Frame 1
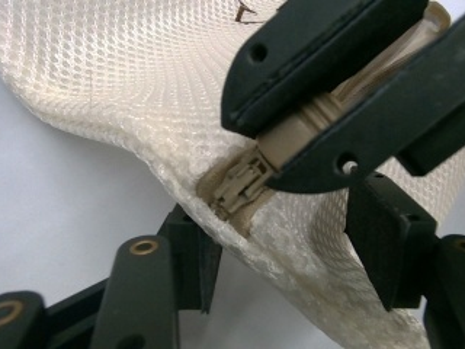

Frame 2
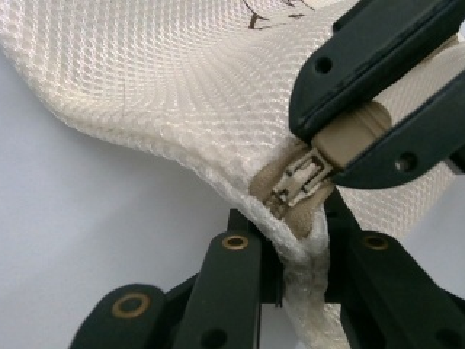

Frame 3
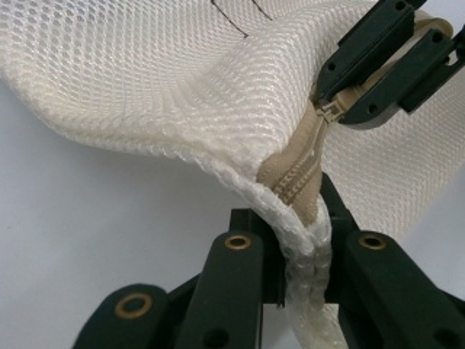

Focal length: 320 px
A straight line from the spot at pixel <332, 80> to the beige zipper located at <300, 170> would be 3.3 centimetres long.
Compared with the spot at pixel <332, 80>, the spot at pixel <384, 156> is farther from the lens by 7.2 centimetres.
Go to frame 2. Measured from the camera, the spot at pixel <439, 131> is 4.5 centimetres away.
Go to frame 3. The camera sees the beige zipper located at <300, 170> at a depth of 8.0 centimetres.
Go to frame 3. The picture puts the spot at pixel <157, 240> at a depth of 12.3 centimetres.
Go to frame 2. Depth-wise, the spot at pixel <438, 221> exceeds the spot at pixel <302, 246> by 9.9 centimetres.
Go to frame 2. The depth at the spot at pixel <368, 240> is 6.5 centimetres.
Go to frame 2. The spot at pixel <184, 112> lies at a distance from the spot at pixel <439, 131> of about 5.8 centimetres.
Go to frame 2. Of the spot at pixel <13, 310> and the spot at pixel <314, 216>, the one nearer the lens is the spot at pixel <314, 216>.
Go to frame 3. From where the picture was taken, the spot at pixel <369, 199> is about 15.0 centimetres away.
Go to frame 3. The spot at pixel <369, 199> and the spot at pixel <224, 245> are 10.8 centimetres apart.
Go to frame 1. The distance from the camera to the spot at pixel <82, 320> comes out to 5.7 centimetres.
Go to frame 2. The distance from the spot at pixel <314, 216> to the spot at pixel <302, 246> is 0.8 centimetres.
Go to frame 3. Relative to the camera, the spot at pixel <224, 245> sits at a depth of 6.8 centimetres.
